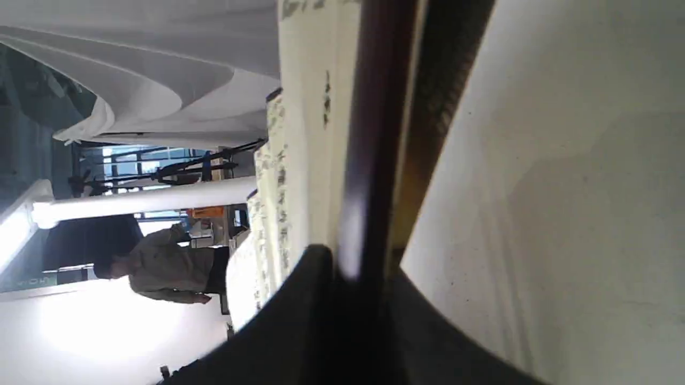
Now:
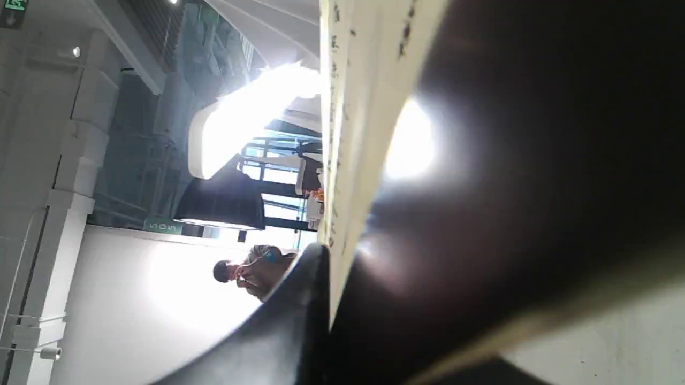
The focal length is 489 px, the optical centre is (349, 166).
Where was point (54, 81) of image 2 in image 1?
out of view
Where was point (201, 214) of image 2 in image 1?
[69, 261]
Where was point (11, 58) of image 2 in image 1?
out of view
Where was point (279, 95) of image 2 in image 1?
[0, 251]
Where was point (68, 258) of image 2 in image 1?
out of view
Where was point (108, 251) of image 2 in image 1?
out of view
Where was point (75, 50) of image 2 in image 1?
out of view
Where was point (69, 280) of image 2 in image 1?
out of view
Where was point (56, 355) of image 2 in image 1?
out of view
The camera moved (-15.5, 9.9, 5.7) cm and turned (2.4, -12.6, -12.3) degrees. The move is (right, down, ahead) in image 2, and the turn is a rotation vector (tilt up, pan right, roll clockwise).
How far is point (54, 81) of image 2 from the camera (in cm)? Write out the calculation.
In image 1: out of view, so can't triangulate
Depth ≈ 416.1 cm
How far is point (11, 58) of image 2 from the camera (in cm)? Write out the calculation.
In image 1: out of view, so can't triangulate
Depth ≈ 397.7 cm
